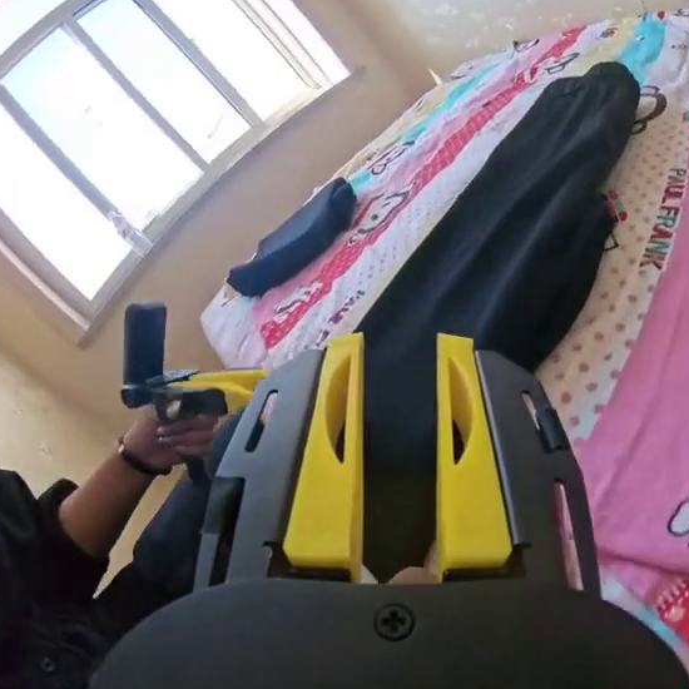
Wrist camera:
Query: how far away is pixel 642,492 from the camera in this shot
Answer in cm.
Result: about 13.6 cm
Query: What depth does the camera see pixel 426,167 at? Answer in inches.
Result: about 26.9 in
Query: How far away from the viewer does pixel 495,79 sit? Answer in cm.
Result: about 86.6 cm
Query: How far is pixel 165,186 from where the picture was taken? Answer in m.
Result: about 1.478 m
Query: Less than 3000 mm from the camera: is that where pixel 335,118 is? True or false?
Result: true
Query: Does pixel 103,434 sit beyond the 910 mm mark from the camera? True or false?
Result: true
